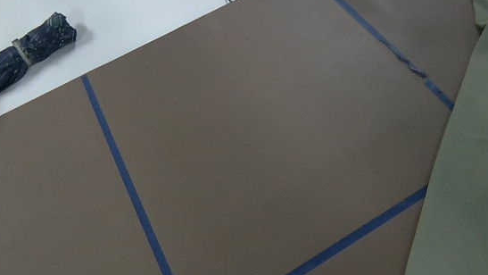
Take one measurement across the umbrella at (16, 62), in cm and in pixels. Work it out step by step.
Physical span ~ 5.5 cm
Edge pixels: (7, 48), (24, 74)
Apparent span = sqrt((24 - 7)**2 + (74 - 48)**2) = 31 px
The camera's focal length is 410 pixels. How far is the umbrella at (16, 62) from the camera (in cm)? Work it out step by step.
Distance = focal length * physical span / apparent span = 410 * 5.5 / 31 = 72.7 cm
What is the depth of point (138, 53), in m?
0.641
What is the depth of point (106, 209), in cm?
50.9
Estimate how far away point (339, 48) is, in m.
0.597
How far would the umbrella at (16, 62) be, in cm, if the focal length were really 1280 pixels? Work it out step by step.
Distance = focal length * physical span / apparent span = 1280 * 5.5 / 31 = 227.1 cm
